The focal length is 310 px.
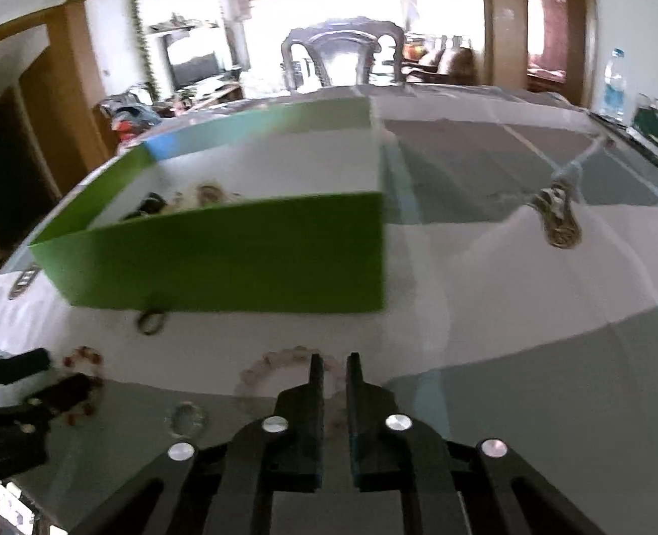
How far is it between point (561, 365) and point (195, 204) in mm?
277

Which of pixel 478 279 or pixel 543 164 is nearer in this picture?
pixel 478 279

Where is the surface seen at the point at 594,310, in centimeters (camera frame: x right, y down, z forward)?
(17.3, 2.5, 14.6)

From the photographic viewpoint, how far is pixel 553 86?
8.917 feet

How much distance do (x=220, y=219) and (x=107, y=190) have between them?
233mm

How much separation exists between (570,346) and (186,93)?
4397 mm

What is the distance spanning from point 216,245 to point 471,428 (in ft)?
0.489

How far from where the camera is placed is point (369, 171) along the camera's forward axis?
0.287 meters

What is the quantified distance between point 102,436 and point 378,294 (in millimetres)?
184

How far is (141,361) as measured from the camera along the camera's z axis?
16.4 centimetres

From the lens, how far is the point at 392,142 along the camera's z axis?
1.185 ft

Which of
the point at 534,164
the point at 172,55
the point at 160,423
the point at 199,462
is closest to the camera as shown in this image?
the point at 199,462

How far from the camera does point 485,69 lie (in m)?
1.684

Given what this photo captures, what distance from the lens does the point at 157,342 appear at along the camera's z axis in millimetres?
175

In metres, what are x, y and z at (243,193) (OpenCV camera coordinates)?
(-0.084, -0.073, 0.292)

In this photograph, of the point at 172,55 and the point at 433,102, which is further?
the point at 172,55

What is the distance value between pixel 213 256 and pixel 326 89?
27.50 inches

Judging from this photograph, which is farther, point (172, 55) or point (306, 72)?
point (172, 55)

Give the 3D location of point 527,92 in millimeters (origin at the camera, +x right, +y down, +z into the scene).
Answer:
(528, -484, 612)

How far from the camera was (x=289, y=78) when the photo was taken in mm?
1001

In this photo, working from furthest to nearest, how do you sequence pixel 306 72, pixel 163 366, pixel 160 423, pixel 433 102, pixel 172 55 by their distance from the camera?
1. pixel 172 55
2. pixel 306 72
3. pixel 433 102
4. pixel 163 366
5. pixel 160 423

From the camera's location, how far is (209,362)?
0.160m

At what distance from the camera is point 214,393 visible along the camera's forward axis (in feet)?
0.476
